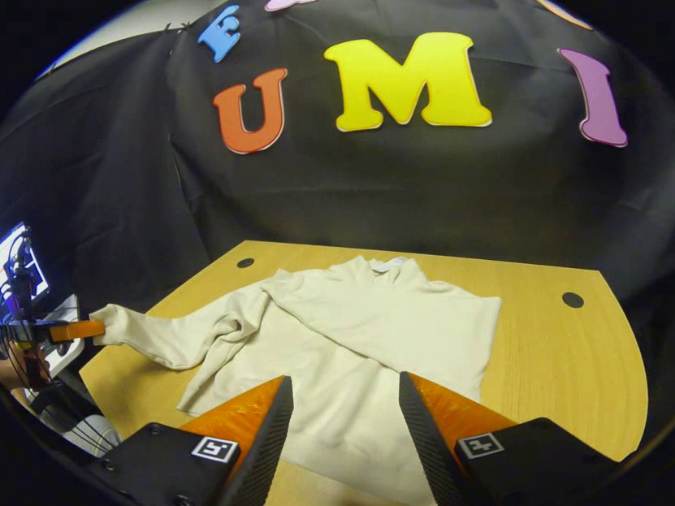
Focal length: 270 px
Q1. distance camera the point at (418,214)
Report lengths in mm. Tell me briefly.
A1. The distance from the camera to the point at (418,214) is 629 mm.

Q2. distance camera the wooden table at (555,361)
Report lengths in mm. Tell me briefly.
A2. The distance from the camera to the wooden table at (555,361) is 272 mm.

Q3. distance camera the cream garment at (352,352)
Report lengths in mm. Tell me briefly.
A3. The distance from the camera to the cream garment at (352,352) is 396 mm.

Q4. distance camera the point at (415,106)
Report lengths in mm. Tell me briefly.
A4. The distance from the camera to the point at (415,106) is 484 mm.

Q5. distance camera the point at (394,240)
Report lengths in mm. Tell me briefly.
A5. The distance from the camera to the point at (394,240) is 702 mm.

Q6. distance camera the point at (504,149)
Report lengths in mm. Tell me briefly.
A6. The distance from the camera to the point at (504,149) is 447 mm.

